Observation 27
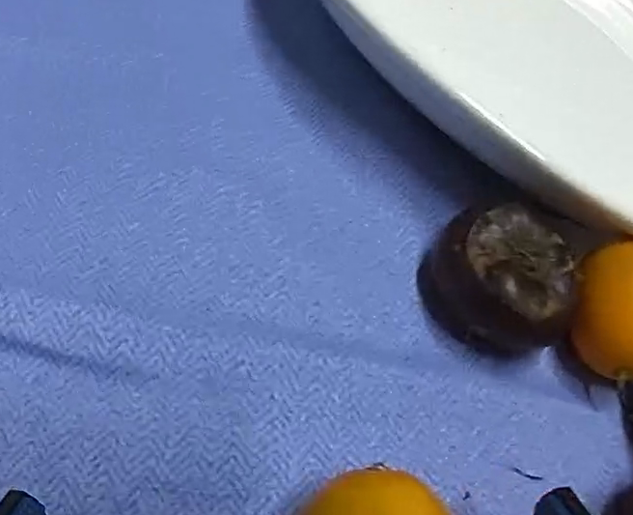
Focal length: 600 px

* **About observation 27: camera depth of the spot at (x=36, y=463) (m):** 0.108
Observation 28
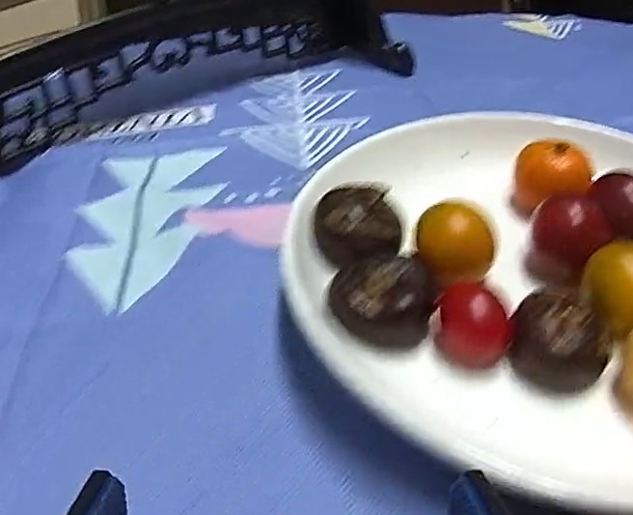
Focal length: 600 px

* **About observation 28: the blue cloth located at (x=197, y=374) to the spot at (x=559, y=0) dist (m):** 1.178
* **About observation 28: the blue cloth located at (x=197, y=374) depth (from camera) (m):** 0.236
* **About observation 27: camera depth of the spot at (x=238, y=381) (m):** 0.130
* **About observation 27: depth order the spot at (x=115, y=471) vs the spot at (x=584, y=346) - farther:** spot at (x=584, y=346)
